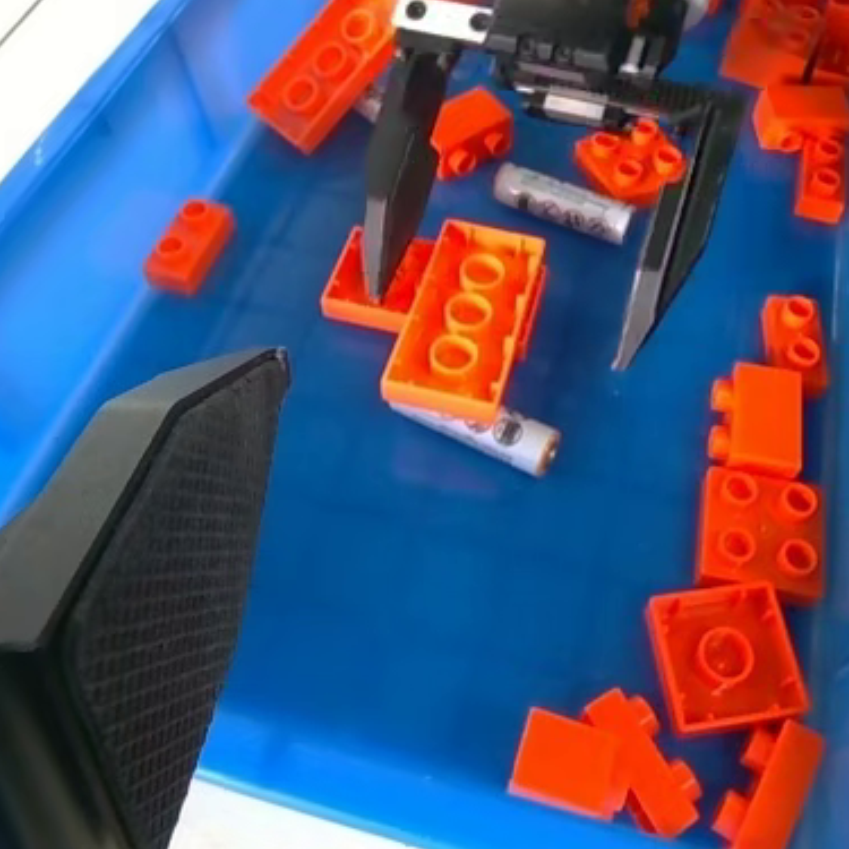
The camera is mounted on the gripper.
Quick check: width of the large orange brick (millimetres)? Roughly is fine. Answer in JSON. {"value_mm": 32}
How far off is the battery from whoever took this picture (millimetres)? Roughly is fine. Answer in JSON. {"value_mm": 231}
